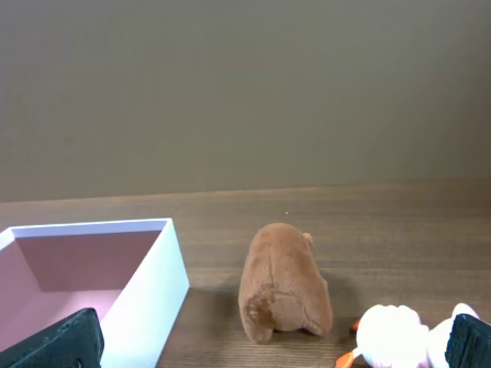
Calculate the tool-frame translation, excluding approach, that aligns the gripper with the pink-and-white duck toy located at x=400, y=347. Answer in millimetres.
right by 88 millimeters and down by 141 millimeters
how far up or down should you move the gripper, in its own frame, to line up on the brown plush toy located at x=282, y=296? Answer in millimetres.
down by 129 millimeters
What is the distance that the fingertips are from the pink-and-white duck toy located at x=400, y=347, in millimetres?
206 millimeters
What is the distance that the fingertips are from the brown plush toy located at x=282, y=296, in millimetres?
210 millimeters
